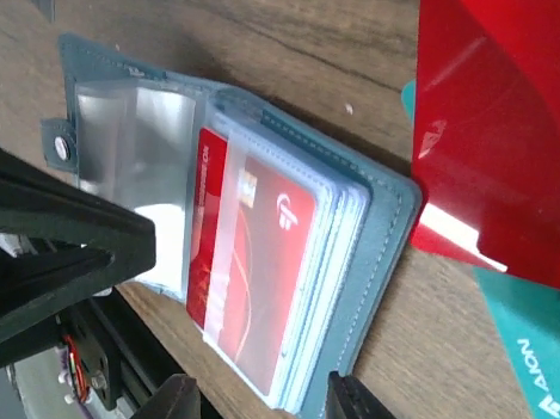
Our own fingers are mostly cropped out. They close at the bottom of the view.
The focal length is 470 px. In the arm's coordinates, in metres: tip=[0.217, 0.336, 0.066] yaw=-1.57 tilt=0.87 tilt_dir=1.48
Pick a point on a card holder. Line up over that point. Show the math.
Card holder: at (86, 61)
Where the gripper would land: (413, 315)
Offset right in the image ≈ -0.134 m
Offset up in the image ≈ 0.064 m
Image right, in the arm's axes = (cos(yaw), sin(yaw)) = (cos(-1.57), sin(-1.57)) = (0.001, -1.000)
Image up, in the arm's axes = (-sin(yaw), cos(yaw)) = (1.000, 0.001)
Move = offset right × image right + offset up × image up = -0.134 × (0.001, -1.000) + 0.064 × (1.000, 0.001) = (0.064, 0.134) m
New position = tip + move = (0.217, 0.336) + (0.064, 0.134) = (0.281, 0.470) m
Distance to move = √(0.064² + 0.134²) = 0.148 m
Lined up to begin with (within 0.02 m)? 0.148 ≥ 0.02, so no
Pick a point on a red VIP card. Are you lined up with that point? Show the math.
Red VIP card: at (242, 300)
Where the gripper would land: (413, 315)
Offset right in the image ≈ -0.058 m
Offset up in the image ≈ -0.016 m (measured in the arm's xy plane; from this camera angle, the point appears above the landing spot)
Image right, in the arm's axes = (cos(yaw), sin(yaw)) = (cos(-1.57), sin(-1.57)) = (0.001, -1.000)
Image up, in the arm's axes = (-sin(yaw), cos(yaw)) = (1.000, 0.001)
Move = offset right × image right + offset up × image up = -0.058 × (0.001, -1.000) + (-0.016) × (1.000, 0.001) = (-0.016, 0.058) m
New position = tip + move = (0.217, 0.336) + (-0.016, 0.058) = (0.201, 0.394) m
Distance to move = √((-0.016)² + 0.058²) = 0.060 m
Lined up (within 0.02 m)? 0.060 ≥ 0.02, so no
